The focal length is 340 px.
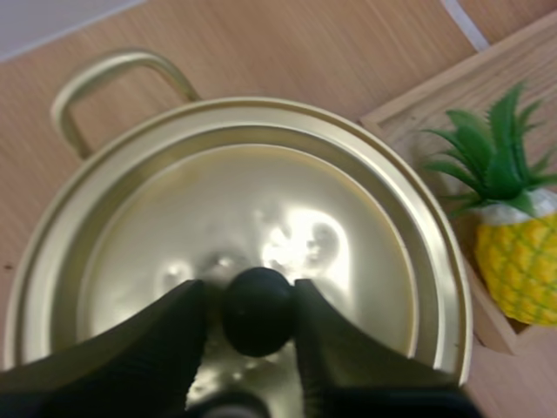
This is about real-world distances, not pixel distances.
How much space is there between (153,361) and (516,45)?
0.919 feet

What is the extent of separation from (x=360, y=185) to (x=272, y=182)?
38mm

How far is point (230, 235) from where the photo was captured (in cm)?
13.5

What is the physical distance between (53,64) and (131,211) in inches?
5.81

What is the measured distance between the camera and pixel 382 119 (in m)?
0.204

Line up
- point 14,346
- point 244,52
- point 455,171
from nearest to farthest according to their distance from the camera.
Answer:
point 14,346 → point 455,171 → point 244,52

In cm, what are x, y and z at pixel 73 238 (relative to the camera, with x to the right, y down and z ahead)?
(-8.0, 1.1, 12.6)

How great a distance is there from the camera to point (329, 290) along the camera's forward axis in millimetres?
134

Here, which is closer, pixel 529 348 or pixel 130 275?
pixel 130 275

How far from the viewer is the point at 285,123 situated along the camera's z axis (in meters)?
0.142

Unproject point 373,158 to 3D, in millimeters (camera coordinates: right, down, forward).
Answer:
(38, -21, 145)

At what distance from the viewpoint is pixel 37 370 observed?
6.0cm

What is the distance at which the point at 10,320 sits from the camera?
118mm

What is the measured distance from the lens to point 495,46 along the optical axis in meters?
0.223

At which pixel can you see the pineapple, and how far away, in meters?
[518,261], 0.169 meters

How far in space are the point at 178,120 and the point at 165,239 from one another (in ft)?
0.156

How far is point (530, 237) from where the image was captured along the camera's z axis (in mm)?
164

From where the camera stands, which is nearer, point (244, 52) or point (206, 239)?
point (206, 239)
